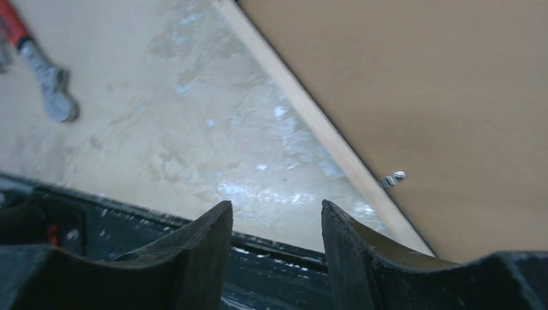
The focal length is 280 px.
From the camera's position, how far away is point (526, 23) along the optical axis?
0.17 metres

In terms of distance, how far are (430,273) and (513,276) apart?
0.01m

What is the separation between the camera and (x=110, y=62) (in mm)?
326

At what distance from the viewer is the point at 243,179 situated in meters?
0.28

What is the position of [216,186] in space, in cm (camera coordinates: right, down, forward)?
(-6.4, 2.9, 29.0)

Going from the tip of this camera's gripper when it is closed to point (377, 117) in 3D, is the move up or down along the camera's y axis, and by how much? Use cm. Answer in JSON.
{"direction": "up", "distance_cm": 5.7}

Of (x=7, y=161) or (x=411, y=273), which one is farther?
(x=7, y=161)

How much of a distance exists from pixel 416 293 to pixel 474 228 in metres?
0.18

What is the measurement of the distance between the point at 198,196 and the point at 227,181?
4.2cm

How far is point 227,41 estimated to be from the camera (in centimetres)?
26.2

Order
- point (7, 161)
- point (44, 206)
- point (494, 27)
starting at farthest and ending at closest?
point (7, 161)
point (44, 206)
point (494, 27)

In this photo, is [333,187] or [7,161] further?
[7,161]

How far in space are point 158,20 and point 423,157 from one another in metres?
0.29

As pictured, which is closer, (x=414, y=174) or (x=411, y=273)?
(x=411, y=273)

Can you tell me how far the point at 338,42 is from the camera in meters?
0.21

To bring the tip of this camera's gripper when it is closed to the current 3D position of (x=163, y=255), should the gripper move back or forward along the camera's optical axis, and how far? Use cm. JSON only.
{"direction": "back", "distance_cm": 7.5}

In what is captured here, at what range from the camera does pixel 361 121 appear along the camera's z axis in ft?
0.70

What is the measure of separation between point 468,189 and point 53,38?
49.1 cm

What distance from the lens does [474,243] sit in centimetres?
19.5

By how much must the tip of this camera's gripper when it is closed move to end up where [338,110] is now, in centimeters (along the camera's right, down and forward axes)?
(4.8, -6.4, 7.1)

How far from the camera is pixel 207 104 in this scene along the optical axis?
0.28 m

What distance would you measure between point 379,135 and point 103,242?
38.6cm

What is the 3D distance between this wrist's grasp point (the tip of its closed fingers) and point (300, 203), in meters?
0.11

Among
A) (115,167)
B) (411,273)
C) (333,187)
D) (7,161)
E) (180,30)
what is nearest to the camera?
(411,273)

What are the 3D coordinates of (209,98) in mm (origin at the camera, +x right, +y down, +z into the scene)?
(-70, -60, 278)

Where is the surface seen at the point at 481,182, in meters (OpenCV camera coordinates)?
(0.137, 0.016, 0.188)

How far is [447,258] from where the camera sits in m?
0.20
